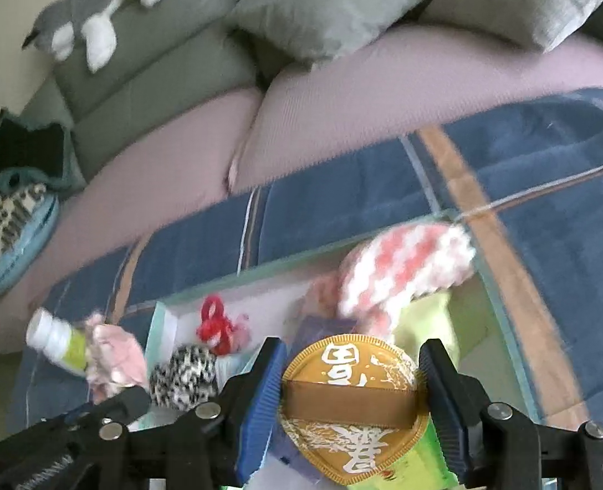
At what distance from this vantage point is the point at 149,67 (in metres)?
0.885

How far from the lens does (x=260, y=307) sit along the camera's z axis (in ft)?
0.961

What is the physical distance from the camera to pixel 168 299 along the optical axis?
317 millimetres

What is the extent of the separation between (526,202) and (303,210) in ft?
0.712

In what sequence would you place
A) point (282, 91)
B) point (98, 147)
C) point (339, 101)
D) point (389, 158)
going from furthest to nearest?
point (98, 147) → point (282, 91) → point (339, 101) → point (389, 158)

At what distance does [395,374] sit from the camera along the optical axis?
0.318 feet

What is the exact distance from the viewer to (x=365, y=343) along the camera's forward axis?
104 mm

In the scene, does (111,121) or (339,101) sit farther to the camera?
(111,121)

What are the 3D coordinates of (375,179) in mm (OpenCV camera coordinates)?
(74, -67, 337)

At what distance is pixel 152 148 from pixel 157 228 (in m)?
0.403

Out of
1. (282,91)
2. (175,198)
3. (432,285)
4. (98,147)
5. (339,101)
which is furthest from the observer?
(98,147)

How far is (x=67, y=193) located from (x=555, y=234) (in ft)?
4.493

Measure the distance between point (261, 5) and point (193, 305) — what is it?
700 millimetres

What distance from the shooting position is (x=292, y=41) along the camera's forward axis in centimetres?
65.0

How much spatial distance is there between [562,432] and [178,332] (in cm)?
32.9

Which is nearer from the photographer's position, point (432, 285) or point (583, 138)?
point (432, 285)

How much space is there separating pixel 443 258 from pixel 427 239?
16 millimetres

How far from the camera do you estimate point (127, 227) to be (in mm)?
566

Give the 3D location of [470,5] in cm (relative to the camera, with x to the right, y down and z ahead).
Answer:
(28.6, -44.1, 44.7)

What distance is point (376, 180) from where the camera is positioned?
336 mm

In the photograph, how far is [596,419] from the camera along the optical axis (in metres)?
0.120

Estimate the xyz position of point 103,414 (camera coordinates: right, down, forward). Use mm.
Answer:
(-107, 85, 140)

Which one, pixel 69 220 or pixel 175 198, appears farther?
pixel 69 220
